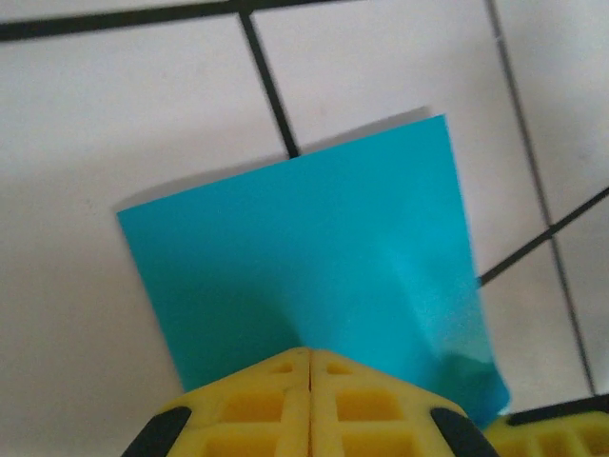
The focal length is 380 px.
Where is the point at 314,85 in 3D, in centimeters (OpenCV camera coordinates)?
(0.3, -3.9, 10.2)

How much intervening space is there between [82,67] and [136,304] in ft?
0.164

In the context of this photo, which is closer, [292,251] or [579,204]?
[292,251]

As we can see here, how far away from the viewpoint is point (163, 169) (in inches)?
3.27

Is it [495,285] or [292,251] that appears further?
[495,285]

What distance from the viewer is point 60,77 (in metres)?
0.074

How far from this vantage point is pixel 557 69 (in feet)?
0.517

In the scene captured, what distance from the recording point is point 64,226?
0.242ft

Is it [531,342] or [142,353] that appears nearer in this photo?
[142,353]

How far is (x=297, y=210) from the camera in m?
0.097

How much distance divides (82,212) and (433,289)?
0.099 meters

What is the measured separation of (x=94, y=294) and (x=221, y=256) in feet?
0.089

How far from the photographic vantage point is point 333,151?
103 millimetres

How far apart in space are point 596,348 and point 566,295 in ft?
0.109

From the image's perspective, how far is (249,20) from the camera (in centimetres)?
9.4

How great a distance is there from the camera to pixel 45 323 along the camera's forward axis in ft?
0.236

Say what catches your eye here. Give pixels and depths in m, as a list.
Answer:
- paper (304, 258): 0.098 m

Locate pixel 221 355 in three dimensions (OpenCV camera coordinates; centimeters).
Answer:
(-1.9, 2.9, 8.7)
